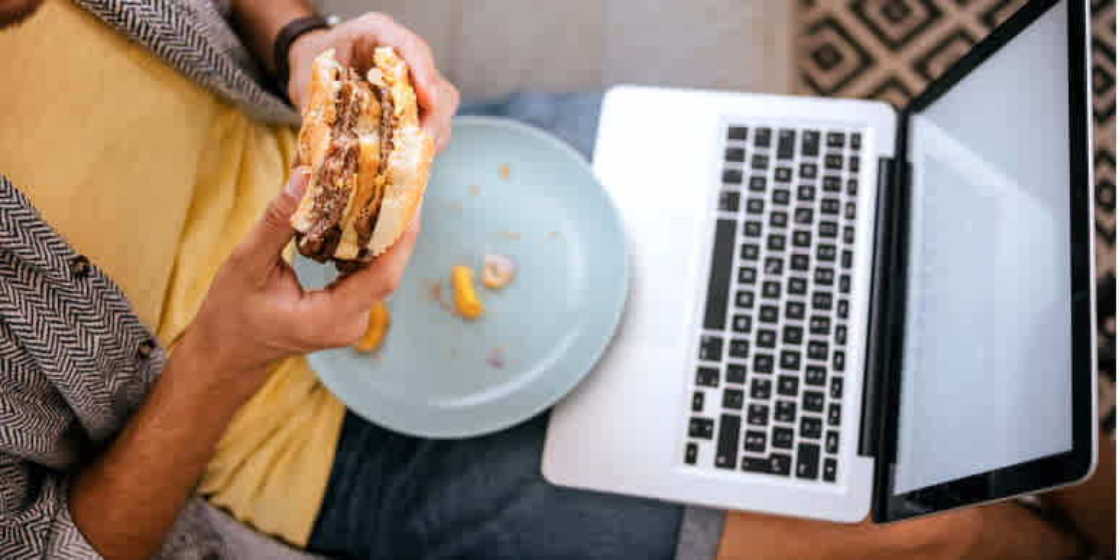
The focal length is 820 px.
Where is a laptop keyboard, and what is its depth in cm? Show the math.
Location: (778, 306)
Edge pixels: (758, 471), (795, 129)
Apparent span = √((795 − 758)² + (471 − 129)²) = 344 px
Physical span ≈ 26.7 cm
Distance = focal length × physical span ÷ apparent span = 820 × 26.7 ÷ 344 = 63.6 cm
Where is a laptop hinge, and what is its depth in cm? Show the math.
Location: (876, 311)
Edge pixels: (868, 456), (888, 158)
Apparent span = √((888 − 868)² + (456 − 158)²) = 299 px
Physical span ≈ 22.5 cm
Distance = focal length × physical span ÷ apparent span = 820 × 22.5 ÷ 299 = 61.7 cm
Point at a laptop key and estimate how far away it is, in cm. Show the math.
Location: (719, 277)
Edge pixels: (713, 329), (726, 220)
Apparent span = √((726 − 713)² + (329 − 220)²) = 110 px
Physical span ≈ 8.6 cm
Distance = focal length × physical span ÷ apparent span = 820 × 8.6 ÷ 110 = 64.1 cm
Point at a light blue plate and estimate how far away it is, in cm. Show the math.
Location: (512, 317)
Edge pixels: (402, 433), (579, 155)
Apparent span = √((579 − 402)² + (433 − 155)²) = 330 px
Physical span ≈ 25.2 cm
Distance = focal length × physical span ÷ apparent span = 820 × 25.2 ÷ 330 = 62.6 cm
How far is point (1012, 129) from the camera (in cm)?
53.7
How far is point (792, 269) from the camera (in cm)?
64.8
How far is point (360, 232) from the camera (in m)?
0.49
